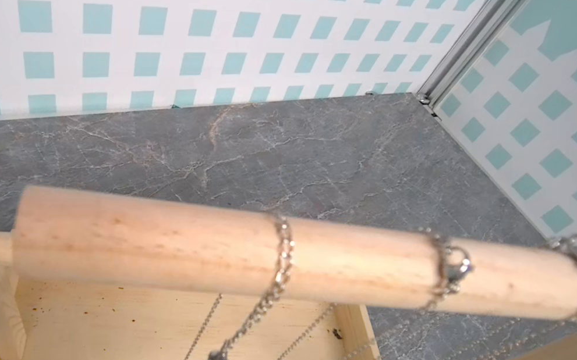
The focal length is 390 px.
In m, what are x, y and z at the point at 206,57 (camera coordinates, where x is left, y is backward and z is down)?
(0.106, -0.497, -0.144)

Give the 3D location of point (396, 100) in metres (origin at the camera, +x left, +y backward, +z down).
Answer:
(-0.166, -0.728, -0.119)

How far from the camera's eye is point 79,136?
0.387 metres

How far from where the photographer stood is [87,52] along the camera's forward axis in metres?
0.400

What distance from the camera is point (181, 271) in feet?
0.246

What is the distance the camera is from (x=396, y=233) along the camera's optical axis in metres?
0.103

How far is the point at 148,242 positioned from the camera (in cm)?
7.1

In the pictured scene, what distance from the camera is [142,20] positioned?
41.4cm

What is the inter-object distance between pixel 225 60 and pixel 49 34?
8.62 inches

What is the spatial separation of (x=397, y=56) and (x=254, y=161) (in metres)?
0.347

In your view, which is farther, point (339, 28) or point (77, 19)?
point (339, 28)

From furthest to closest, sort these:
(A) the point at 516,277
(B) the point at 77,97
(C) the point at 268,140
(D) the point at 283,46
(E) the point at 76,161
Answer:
(D) the point at 283,46
(C) the point at 268,140
(B) the point at 77,97
(E) the point at 76,161
(A) the point at 516,277

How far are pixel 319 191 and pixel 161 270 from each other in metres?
0.430

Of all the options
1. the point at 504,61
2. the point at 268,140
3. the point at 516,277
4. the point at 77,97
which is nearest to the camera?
the point at 516,277

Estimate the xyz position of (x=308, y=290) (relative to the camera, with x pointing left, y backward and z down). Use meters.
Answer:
(-0.004, -0.088, 0.023)

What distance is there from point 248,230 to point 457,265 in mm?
49

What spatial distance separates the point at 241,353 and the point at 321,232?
0.263 meters

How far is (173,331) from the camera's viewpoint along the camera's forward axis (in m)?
0.302

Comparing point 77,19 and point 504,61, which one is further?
point 504,61

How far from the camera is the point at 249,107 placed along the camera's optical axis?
544 mm

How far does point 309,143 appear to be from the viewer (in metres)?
0.551

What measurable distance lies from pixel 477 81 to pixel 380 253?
0.748 meters

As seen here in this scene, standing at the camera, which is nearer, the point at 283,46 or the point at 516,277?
the point at 516,277
